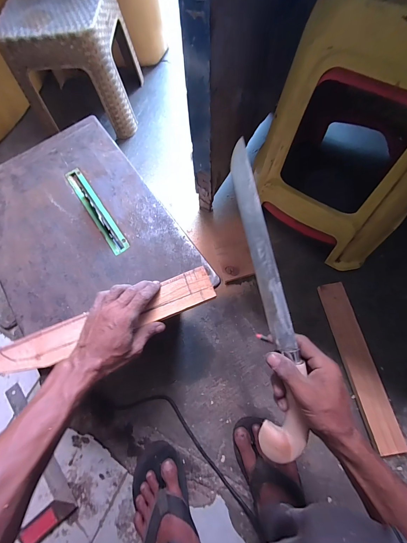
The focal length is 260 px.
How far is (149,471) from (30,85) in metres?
1.06

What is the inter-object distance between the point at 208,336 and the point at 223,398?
5.69 inches

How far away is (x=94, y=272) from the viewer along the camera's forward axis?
0.46 metres

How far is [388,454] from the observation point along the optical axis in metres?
0.55

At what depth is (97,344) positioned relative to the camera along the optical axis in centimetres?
34.9

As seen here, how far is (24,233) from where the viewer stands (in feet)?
1.61

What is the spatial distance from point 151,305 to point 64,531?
1.741 feet

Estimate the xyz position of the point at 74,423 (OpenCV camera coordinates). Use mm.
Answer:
(-300, 352, 591)

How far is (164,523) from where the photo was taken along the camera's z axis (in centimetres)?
48.8

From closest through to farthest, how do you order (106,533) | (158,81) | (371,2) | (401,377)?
(371,2), (106,533), (401,377), (158,81)

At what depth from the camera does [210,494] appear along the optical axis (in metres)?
0.55

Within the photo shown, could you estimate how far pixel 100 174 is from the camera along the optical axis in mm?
528

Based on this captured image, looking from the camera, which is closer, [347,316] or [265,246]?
[265,246]

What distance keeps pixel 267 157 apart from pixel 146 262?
35.2cm

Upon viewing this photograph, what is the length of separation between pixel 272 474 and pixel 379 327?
0.42 meters

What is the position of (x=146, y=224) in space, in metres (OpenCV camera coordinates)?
(-0.111, -0.092, 0.493)

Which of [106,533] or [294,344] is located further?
[106,533]

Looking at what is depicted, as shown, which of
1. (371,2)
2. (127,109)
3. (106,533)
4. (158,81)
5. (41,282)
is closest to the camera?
(371,2)

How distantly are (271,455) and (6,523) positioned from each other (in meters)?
0.30

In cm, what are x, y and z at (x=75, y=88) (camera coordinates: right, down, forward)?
(-50.5, -71.9, 98.6)

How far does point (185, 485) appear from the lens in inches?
21.83

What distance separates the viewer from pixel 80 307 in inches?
17.52

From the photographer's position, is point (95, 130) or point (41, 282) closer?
point (41, 282)
